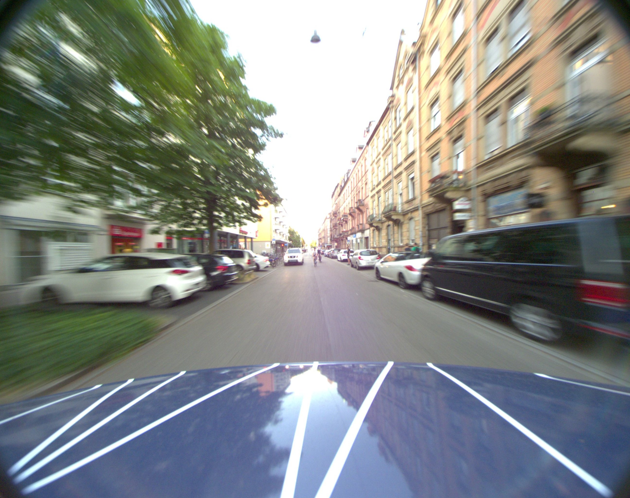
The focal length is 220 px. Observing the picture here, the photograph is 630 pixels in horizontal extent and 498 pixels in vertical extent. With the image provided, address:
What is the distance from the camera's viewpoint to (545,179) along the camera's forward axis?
7678 mm

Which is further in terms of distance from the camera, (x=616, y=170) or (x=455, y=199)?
(x=455, y=199)

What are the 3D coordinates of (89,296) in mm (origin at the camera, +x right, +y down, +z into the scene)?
(-5742, 1143, 5612)

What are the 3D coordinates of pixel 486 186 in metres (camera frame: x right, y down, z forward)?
(7.87, -3.01, 10.24)

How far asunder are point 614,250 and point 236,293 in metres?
9.19

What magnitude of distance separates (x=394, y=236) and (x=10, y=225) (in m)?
22.8

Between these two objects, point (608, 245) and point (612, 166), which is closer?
point (608, 245)

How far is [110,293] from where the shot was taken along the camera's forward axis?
5667 millimetres

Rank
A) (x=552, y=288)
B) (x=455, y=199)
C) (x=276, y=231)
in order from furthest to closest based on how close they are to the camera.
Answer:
1. (x=276, y=231)
2. (x=455, y=199)
3. (x=552, y=288)

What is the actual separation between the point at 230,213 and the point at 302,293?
8023mm

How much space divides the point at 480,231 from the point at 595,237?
29.8ft

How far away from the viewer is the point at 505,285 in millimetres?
3852

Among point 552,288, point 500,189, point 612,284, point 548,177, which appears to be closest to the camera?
point 612,284

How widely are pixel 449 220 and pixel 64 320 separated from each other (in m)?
15.6

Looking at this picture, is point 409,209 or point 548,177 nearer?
point 548,177

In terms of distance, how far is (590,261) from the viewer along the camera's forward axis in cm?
284

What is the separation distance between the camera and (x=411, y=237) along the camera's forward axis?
18252 mm

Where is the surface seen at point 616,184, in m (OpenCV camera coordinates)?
(8.02, -1.79, 5.91)

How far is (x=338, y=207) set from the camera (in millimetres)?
60657

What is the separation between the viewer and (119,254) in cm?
1900

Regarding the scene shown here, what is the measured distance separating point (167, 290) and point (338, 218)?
162 feet

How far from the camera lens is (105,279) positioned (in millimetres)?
5689

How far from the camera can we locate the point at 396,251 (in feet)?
68.9
